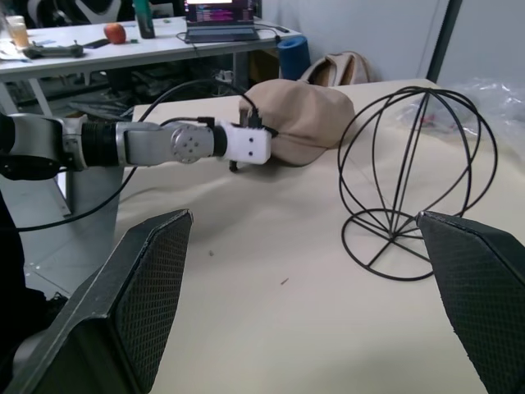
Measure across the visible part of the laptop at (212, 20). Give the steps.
Physical span ≈ 27.4 cm
Endpoints: (187, 21), (254, 20)
Span in the image = √((254 - 187)² + (21 - 20)²) = 67 px
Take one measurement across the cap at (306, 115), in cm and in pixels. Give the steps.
Physical span ≈ 13.4 cm
Endpoints: (292, 81), (322, 153)
Span in the image = √((322 - 292)² + (153 - 81)²) = 78 px
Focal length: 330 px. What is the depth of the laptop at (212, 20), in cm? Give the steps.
Distance from the camera = focal length × physical span / span in the image = 330 × 27.4 / 67 = 135.0 cm
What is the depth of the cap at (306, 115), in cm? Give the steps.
Distance from the camera = focal length × physical span / span in the image = 330 × 13.4 / 78 = 56.7 cm
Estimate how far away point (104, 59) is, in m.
1.111
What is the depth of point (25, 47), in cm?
112.4
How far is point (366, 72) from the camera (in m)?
1.157
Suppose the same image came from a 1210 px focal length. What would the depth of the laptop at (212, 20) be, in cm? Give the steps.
Distance from the camera = focal length × physical span / span in the image = 1210 × 27.4 / 67 = 494.8 cm
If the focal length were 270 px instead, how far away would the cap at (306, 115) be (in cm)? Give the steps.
Distance from the camera = focal length × physical span / span in the image = 270 × 13.4 / 78 = 46.4 cm
